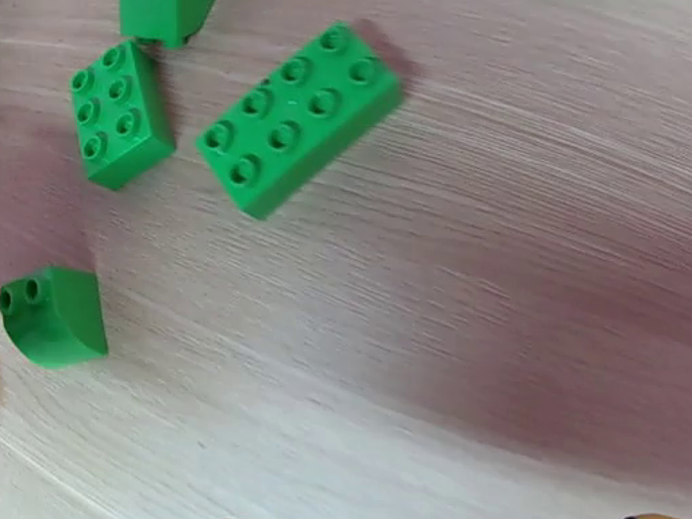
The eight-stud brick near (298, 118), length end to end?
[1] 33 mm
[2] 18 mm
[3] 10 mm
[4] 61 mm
[4] 61 mm
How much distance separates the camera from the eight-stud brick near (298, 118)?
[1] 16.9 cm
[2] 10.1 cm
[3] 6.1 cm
[1] 16.9 cm
